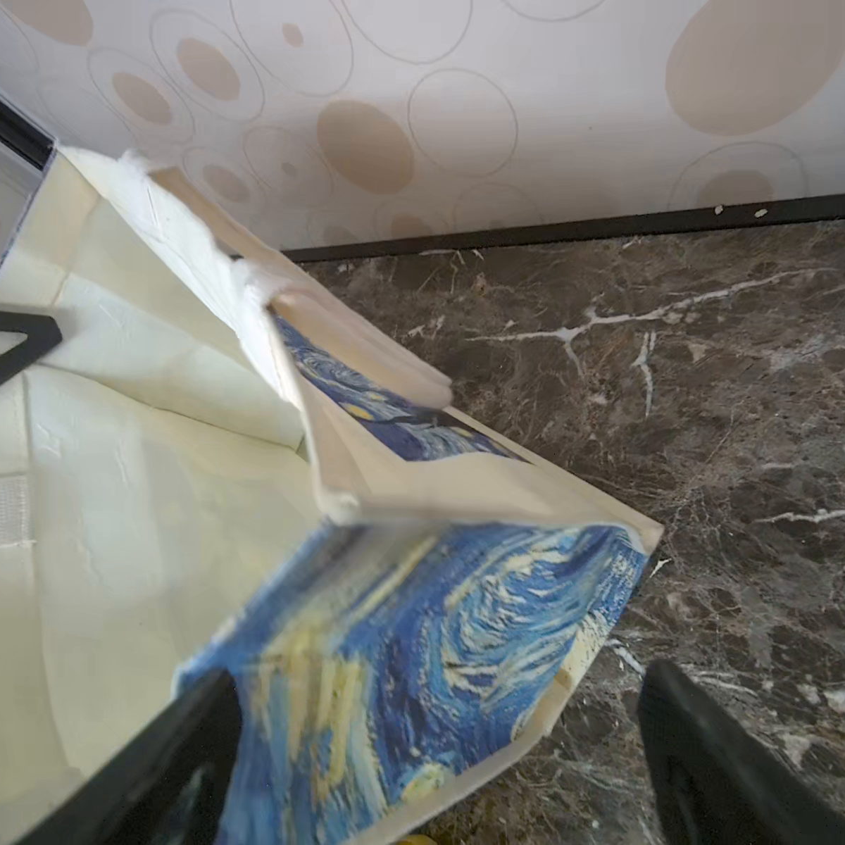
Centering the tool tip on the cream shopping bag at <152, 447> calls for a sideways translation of 17.9 centimetres left.
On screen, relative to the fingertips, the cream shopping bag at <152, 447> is higher.
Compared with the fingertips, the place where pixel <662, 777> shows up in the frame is lower.
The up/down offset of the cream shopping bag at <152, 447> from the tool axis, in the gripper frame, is 5.7 centimetres down.
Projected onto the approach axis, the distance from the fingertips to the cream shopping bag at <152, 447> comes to 19.0 centimetres.
